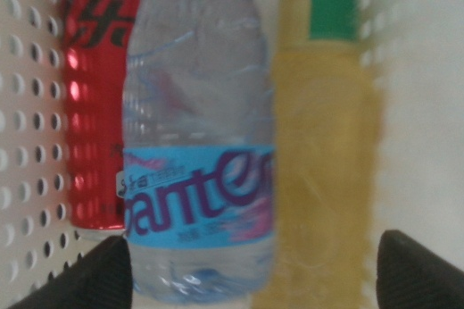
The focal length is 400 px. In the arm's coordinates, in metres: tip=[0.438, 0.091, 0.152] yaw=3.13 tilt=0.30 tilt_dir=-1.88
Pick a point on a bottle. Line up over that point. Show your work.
Bottle: at (202, 174)
Where the gripper would land: (242, 231)
Offset right in the picture ≈ -0.015 m
Offset up in the picture ≈ 0.024 m
Picture right, in the arm's axes = (cos(yaw), sin(yaw)) = (cos(3.13), sin(3.13)) = (-1.000, 0.012)
Picture up, in the arm's axes = (-sin(yaw), cos(yaw)) = (-0.012, -1.000)
Move = offset right · picture right + offset up · picture up = -0.015 · (-1.000, 0.012) + 0.024 · (-0.012, -1.000) = (0.015, -0.024) m
Goal = tip + move = (0.438, 0.091) + (0.015, -0.024) = (0.453, 0.067) m
Length of the move = √(0.015² + (-0.024)²) = 0.028 m
Already lined up (within 0.02 m)? 0.028 ≥ 0.02, so no
